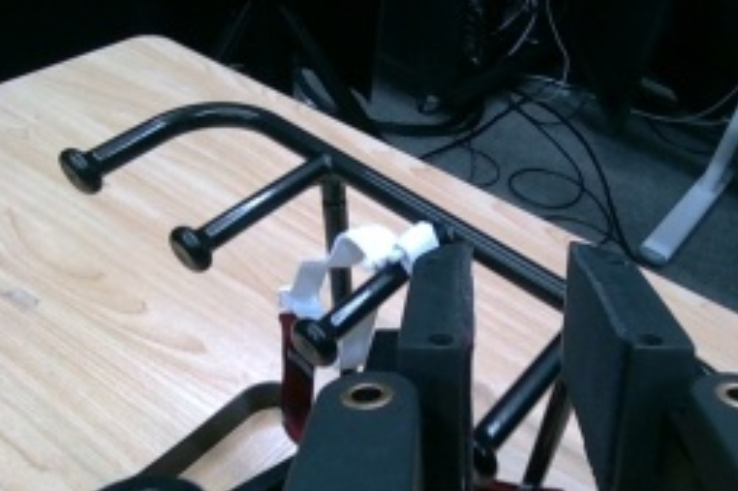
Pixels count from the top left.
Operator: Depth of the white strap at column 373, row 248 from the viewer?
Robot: 16.4 cm
